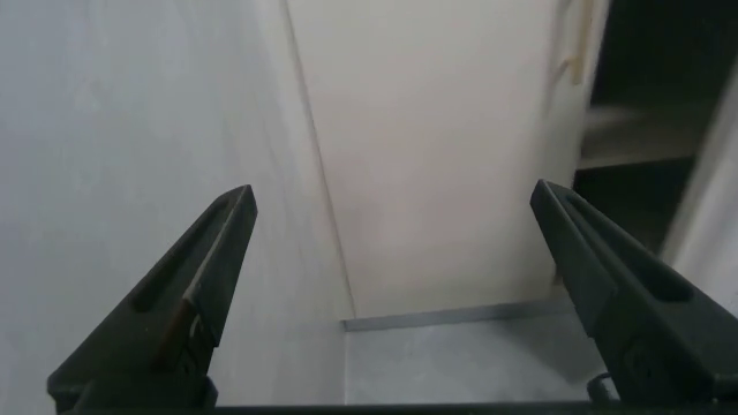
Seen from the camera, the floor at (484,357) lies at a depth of 0.760 m.
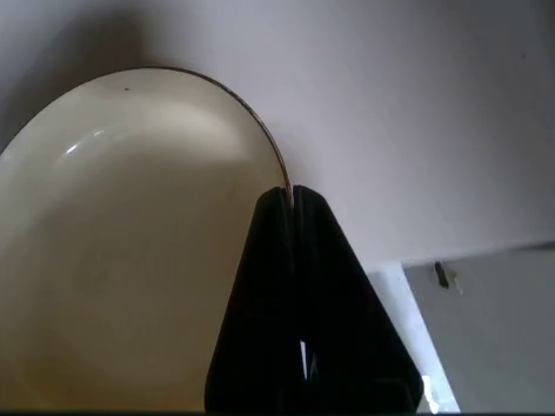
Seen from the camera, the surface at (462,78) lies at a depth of 0.188 m.
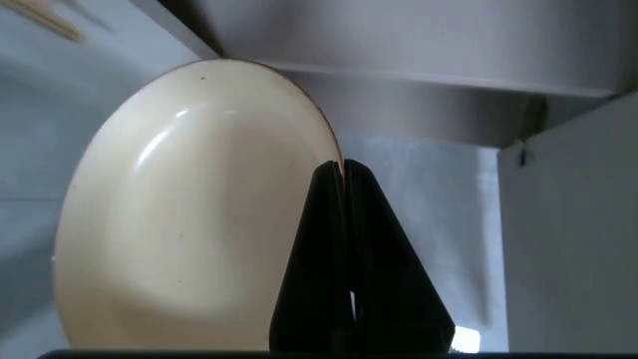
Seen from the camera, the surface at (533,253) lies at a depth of 0.482 m.
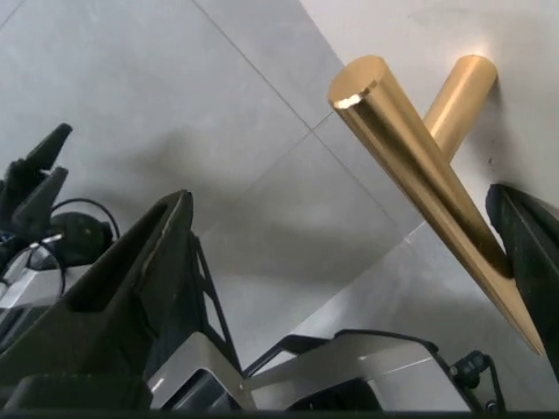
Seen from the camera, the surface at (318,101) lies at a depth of 0.645 m.
